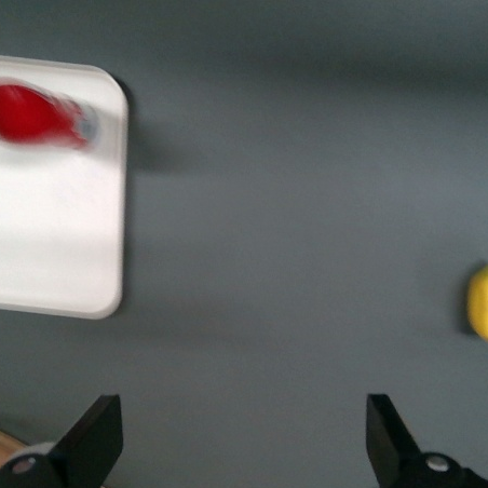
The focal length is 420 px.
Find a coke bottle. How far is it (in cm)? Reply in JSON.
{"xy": [15, 111], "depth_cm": 30.9}
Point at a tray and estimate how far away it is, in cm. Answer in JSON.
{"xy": [13, 239], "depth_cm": 45.8}
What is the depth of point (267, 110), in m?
0.43
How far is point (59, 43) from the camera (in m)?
0.42
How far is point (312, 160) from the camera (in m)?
0.44
